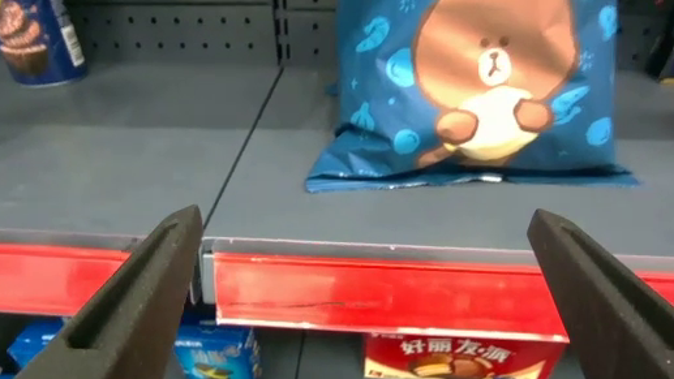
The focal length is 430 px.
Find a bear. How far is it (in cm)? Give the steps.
Pixel: (494, 46)
Opposite edges: (418, 84), (566, 81)
Size in pixels = sqrt((566 - 418)**2 + (84 - 81)**2) = 148 px
Physical size ~ 8.1 cm
Distance = focal length * physical size / size in pixels = 430 * 8.1 / 148 = 23.5 cm
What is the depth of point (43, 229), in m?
0.242
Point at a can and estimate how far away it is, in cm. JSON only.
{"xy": [34, 39], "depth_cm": 37.5}
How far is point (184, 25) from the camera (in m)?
0.432
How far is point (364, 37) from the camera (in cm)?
24.9
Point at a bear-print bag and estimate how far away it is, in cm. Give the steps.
Pixel: (475, 77)
Opposite edges: (340, 95), (613, 89)
Size in pixels = sqrt((613 - 340)**2 + (95 - 89)**2) = 273 px
Physical size ~ 15.9 cm
Distance = focal length * physical size / size in pixels = 430 * 15.9 / 273 = 25.0 cm
